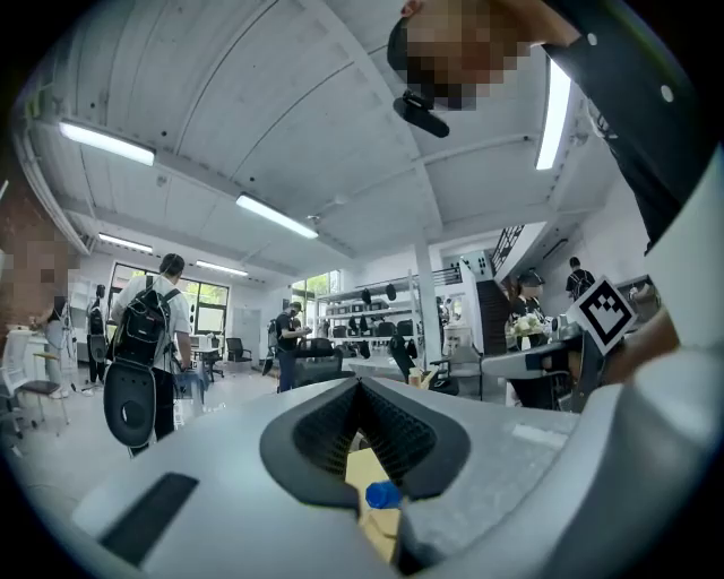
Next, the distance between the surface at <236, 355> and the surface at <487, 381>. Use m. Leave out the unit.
6.18

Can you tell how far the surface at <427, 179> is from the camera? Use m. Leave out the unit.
1.75

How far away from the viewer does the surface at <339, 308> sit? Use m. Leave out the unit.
3.58

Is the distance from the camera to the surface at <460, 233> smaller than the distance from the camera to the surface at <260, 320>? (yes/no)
Yes.

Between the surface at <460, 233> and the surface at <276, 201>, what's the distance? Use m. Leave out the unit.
3.18

